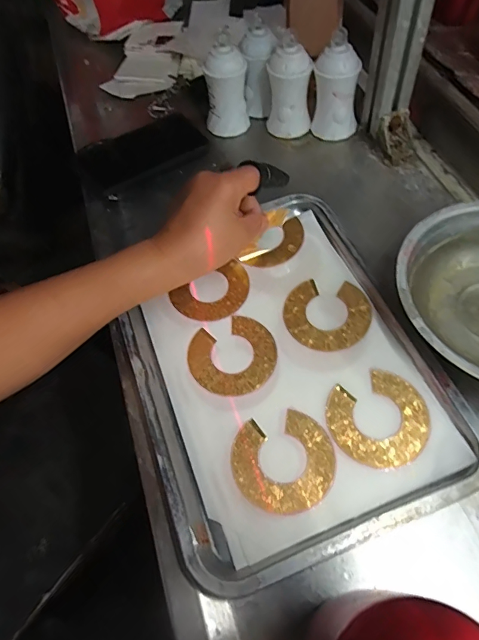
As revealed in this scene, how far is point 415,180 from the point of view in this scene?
1.764 feet

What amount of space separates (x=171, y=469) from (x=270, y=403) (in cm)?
10.2

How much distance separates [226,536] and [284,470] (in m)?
0.068

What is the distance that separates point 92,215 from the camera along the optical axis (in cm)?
53.1

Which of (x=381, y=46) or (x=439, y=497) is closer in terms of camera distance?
(x=439, y=497)

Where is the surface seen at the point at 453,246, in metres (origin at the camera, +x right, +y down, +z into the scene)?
(0.219, -0.075, 0.448)

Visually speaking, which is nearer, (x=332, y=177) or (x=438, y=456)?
(x=438, y=456)

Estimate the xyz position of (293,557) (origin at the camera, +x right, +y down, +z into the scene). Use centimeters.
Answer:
(3.9, 17.3, 31.9)

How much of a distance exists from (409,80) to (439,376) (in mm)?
355

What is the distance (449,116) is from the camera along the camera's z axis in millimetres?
557

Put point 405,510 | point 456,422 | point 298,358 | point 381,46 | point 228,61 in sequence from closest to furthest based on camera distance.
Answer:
point 405,510
point 456,422
point 298,358
point 381,46
point 228,61

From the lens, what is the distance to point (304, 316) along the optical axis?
436 millimetres

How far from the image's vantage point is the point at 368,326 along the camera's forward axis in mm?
422

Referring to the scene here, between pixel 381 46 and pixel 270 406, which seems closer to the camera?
pixel 270 406

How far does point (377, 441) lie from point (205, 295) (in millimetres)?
216

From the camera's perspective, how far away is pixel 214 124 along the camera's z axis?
598 millimetres

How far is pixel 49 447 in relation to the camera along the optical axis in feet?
2.793

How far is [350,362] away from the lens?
407 mm

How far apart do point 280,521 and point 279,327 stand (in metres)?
0.175

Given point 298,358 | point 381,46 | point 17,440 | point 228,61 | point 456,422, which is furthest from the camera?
point 17,440

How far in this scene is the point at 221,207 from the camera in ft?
1.201

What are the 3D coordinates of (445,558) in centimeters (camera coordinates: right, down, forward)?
(15.6, 18.0, 33.1)

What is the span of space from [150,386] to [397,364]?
226 millimetres
